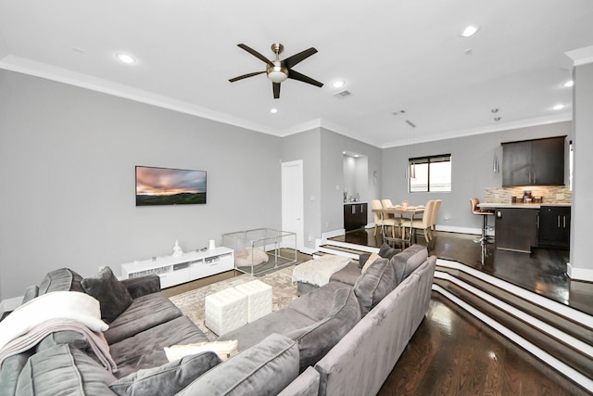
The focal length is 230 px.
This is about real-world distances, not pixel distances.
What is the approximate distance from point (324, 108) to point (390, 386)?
451 cm

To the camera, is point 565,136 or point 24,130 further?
point 565,136

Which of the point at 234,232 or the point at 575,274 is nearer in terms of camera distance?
the point at 575,274

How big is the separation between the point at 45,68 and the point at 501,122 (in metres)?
9.06

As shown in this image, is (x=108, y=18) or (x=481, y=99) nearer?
(x=108, y=18)

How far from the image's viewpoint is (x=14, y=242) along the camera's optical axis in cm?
309

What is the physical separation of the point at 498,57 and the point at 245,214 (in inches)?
204

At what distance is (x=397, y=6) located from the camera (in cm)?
225

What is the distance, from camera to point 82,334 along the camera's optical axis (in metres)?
1.27

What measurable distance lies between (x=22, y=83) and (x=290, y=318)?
15.1 ft

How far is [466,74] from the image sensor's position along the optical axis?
3.52 metres

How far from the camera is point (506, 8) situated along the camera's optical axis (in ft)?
7.49

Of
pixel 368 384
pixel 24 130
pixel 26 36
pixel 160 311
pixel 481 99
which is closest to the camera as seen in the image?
pixel 368 384

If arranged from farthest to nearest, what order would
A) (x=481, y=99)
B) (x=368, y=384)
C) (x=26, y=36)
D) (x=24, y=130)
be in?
(x=481, y=99)
(x=24, y=130)
(x=26, y=36)
(x=368, y=384)

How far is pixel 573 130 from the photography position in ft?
10.4

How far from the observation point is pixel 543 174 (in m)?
5.41

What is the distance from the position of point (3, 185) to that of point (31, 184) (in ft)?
0.82

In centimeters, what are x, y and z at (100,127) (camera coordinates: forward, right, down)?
(368, -309, -111)

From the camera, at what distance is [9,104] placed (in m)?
3.06

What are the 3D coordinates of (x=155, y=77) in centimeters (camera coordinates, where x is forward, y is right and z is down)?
(356, -216, -184)

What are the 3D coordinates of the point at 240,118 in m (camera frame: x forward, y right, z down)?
(5.34, -1.28, -1.82)

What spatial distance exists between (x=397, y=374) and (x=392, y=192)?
22.1 feet

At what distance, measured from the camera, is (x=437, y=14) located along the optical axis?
7.74 feet
